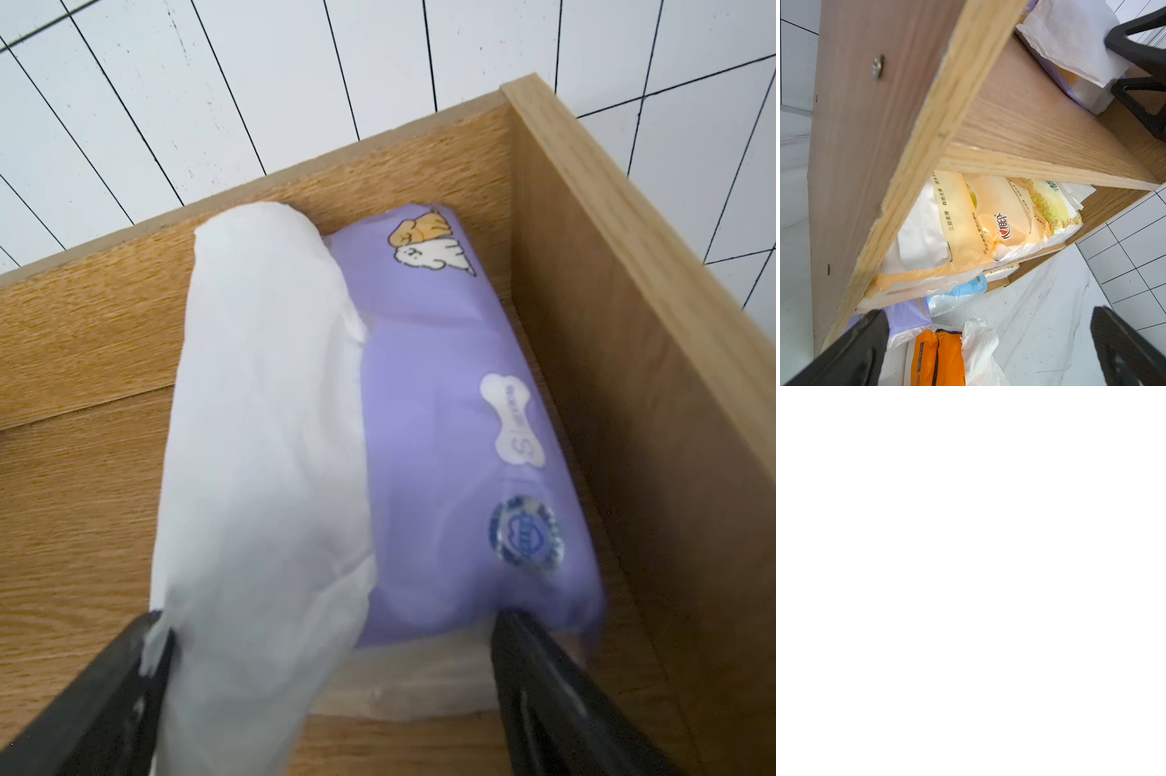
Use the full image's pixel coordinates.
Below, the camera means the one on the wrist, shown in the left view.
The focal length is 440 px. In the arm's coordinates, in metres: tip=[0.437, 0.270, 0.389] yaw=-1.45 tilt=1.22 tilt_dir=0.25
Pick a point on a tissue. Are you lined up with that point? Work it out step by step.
Tissue: pixel (266, 437)
Spot straight below the gripper: (340, 636)
Error right in the picture: about -0.008 m
Error up in the picture: about 0.032 m
Picture right, in the arm's axes = (cos(yaw), sin(yaw)) = (cos(-1.45), sin(-1.45)) = (0.121, -0.993)
Picture up, in the arm's axes = (-sin(yaw), cos(yaw)) = (0.993, 0.121)
Move = error right * picture right + error up * picture up = -0.008 * (0.121, -0.993) + 0.032 * (0.993, 0.121) = (0.031, 0.012) m
New position = tip + move = (0.437, 0.270) + (0.031, 0.012) = (0.468, 0.282) m
Length of the move = sqrt(0.031^2 + 0.012^2) = 0.033 m
Lined up (within 0.02 m)? 0.033 >= 0.02, so no
